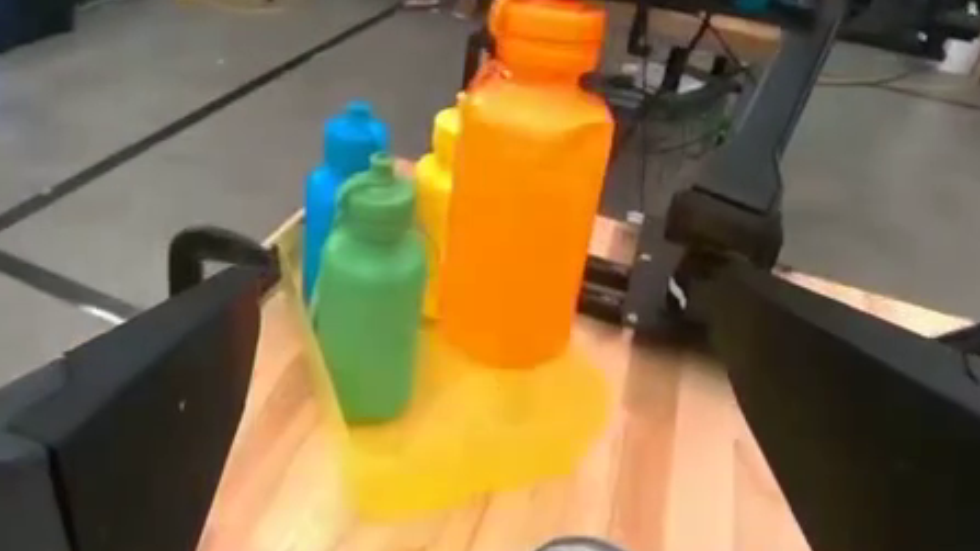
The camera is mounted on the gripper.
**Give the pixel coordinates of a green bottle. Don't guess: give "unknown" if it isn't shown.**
367,295

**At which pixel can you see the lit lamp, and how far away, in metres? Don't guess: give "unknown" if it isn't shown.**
unknown

